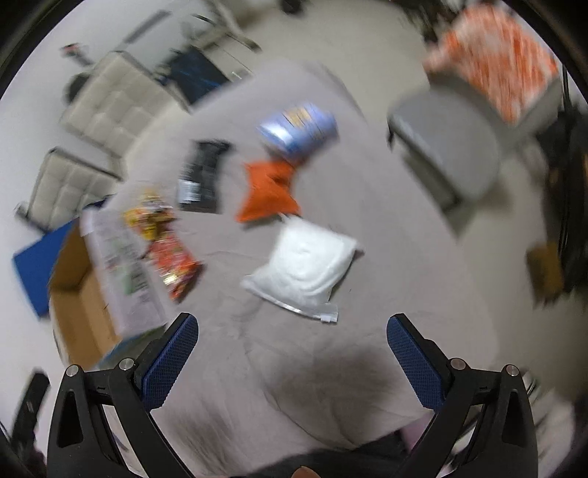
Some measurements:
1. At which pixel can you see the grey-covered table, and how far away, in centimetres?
(385, 257), 30.1 centimetres
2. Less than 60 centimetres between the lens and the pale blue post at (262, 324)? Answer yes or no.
The camera can't see the pale blue post from here.
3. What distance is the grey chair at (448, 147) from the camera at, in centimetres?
54.0 centimetres.
